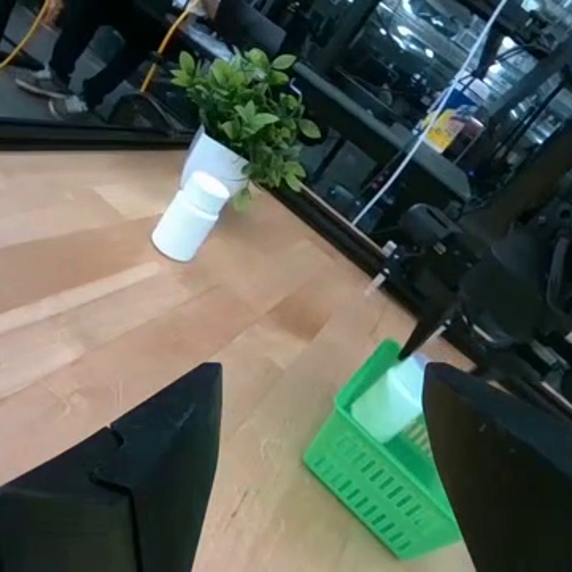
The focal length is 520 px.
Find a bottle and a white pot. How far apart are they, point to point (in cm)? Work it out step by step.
Bottle: pixel (186, 223), depth: about 44.2 cm
White pot: pixel (212, 159), depth: about 55.7 cm
Gap in the image plane: about 8.5 cm
Depth gap = 55.7 - 44.2 = 11.5 cm
Distance = sqrt(gap in the image plane^2 + depth gap^2) = sqrt(8.5^2 + 11.5^2) = 14.3 cm
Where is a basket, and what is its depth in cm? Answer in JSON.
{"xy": [380, 475], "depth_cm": 30.8}
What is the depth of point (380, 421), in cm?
38.4
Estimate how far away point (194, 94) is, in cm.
55.3
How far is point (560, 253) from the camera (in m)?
0.293
